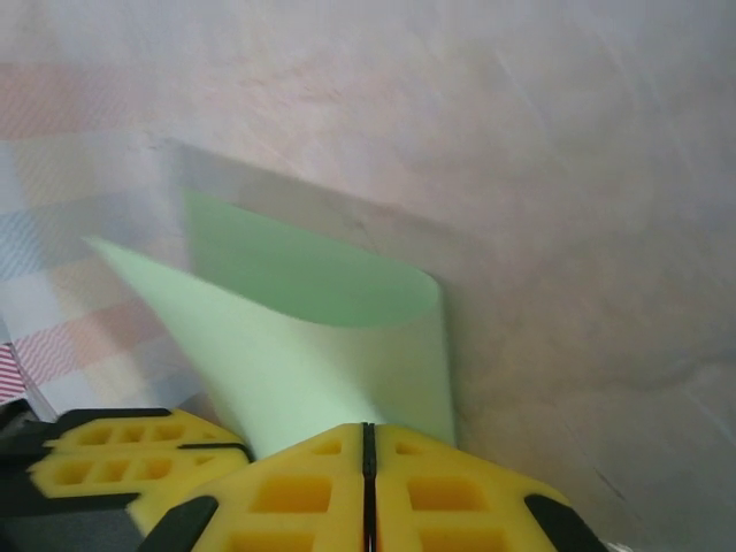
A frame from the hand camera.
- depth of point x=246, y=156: 10 cm.
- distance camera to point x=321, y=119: 8 cm.
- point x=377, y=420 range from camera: 10 cm.
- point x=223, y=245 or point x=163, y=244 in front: Point x=223, y=245.
